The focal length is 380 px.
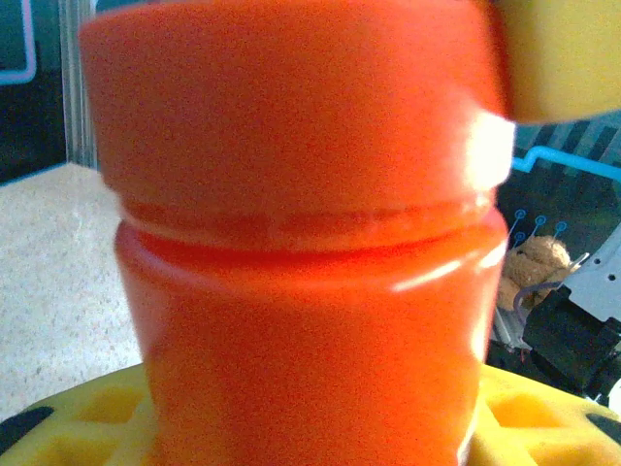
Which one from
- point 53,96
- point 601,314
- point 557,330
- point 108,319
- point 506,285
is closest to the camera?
point 601,314

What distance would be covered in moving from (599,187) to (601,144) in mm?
71

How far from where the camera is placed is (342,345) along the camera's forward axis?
45mm

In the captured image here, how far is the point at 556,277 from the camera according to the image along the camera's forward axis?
1.797 feet

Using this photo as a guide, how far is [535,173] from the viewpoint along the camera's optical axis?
0.614 meters

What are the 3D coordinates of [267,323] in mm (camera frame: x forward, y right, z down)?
(44, -5, 11)

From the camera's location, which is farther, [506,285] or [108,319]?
[506,285]

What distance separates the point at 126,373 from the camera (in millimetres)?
73

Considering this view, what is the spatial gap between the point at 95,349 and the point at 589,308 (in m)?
0.457

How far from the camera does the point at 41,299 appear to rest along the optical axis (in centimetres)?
39.5

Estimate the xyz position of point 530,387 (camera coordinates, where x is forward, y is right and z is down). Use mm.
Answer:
(68, 40, 28)

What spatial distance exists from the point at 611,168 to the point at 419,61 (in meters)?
0.730

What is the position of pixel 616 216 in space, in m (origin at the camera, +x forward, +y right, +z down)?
(0.621, 0.509, -0.026)

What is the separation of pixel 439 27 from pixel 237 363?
0.044 meters

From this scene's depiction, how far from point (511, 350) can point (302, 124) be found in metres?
0.550

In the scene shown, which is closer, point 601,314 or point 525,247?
point 601,314

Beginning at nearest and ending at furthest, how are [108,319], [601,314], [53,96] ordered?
[601,314] < [108,319] < [53,96]

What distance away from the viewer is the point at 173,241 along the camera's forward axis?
48mm

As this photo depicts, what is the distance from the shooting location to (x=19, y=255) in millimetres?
444

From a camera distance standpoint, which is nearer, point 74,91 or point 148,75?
point 148,75

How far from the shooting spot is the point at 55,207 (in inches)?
21.79

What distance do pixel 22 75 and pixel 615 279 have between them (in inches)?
31.50

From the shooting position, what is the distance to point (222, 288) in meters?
0.044
